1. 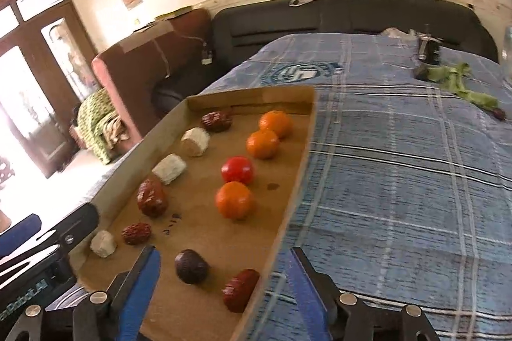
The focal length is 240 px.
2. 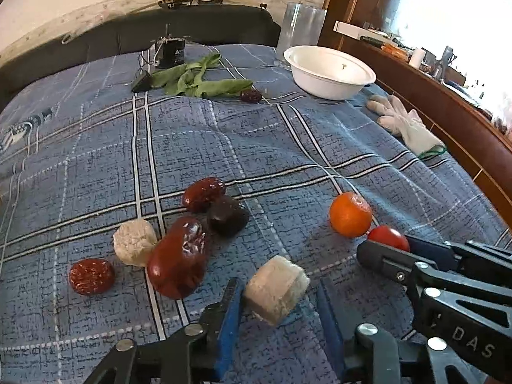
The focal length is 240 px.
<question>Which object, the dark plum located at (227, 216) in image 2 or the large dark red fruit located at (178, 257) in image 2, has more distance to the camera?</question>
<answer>The dark plum.</answer>
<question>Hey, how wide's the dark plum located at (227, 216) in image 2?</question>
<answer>Around 2.4 cm.</answer>
